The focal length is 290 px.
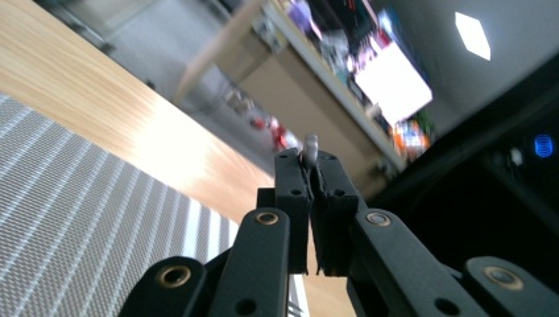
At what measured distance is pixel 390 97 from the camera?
2043 millimetres

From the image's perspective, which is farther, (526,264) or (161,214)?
(526,264)

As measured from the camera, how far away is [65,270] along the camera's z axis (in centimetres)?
15.0

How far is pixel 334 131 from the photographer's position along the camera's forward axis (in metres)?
1.773

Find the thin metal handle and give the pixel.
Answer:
(310, 144)

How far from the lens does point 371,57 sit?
1891 millimetres

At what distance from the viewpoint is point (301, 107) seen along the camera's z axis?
1.667m

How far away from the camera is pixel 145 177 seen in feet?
0.749

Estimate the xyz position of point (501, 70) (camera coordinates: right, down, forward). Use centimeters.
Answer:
(184.5, -73.2, 235.9)

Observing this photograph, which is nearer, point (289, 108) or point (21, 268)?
point (21, 268)

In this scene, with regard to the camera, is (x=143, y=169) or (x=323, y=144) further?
(x=323, y=144)

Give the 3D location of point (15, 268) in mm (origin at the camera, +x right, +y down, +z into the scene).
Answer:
(-125, 52, 135)

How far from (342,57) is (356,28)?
17.76 inches

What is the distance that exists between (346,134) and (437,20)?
1574 mm

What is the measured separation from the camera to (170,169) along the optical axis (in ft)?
0.844

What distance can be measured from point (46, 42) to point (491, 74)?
3042mm

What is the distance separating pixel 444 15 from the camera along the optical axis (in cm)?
240.9
